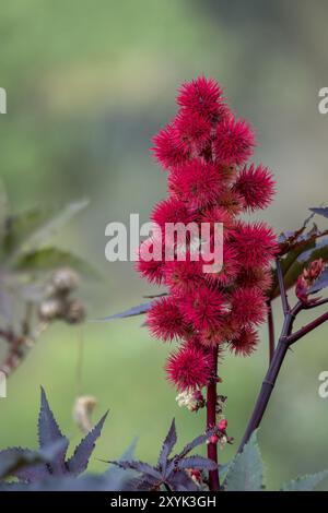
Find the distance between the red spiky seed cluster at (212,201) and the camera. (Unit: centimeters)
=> 73.8 centimeters.
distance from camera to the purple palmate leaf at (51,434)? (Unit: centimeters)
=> 73.9 centimeters.
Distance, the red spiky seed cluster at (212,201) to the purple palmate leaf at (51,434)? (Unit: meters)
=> 0.170 meters.
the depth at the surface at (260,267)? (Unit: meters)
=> 0.749 meters.
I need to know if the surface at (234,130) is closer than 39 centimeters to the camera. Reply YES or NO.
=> NO.
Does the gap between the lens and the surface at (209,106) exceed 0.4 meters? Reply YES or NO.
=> YES.
